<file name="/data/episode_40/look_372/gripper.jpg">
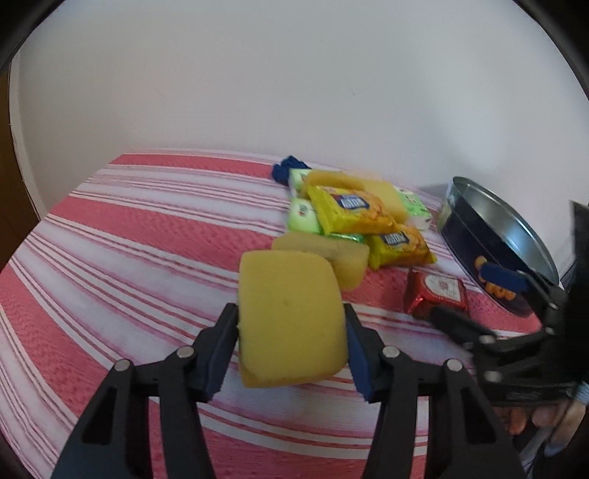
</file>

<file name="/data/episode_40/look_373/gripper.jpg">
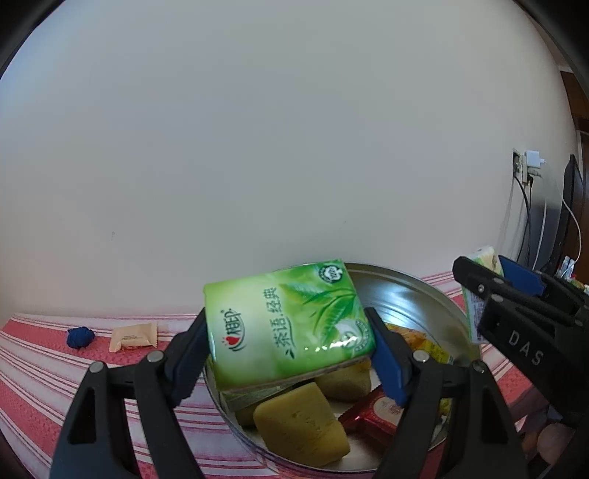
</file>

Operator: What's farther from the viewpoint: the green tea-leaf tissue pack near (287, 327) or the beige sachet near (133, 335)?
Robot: The beige sachet
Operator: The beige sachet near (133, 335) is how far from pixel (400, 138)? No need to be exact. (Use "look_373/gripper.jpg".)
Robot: Around 0.54 m
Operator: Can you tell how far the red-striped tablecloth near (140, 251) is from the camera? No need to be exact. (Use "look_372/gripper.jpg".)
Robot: Around 0.19 m
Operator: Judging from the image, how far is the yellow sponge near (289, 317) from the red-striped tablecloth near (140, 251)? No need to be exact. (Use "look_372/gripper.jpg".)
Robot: Around 0.17 m
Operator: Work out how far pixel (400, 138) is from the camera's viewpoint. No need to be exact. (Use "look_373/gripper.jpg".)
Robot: Around 0.30 m
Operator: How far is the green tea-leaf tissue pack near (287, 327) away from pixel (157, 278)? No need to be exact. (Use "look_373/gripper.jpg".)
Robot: Around 0.32 m
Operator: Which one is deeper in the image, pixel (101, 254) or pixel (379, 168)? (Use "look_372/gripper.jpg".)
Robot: Pixel (379, 168)
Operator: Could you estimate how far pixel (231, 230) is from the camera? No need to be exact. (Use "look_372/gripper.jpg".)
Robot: Around 0.22 m
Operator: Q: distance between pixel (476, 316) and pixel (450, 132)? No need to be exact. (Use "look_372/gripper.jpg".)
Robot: Around 0.33 m
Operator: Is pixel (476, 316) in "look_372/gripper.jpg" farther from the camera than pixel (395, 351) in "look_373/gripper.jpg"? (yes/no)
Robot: Yes
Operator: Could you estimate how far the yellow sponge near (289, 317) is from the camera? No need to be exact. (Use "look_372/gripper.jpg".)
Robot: Around 0.10 m
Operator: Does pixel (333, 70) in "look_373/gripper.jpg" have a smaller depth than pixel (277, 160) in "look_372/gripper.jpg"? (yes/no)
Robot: Yes
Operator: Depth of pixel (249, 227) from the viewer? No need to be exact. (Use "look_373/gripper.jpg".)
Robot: Around 0.32 m
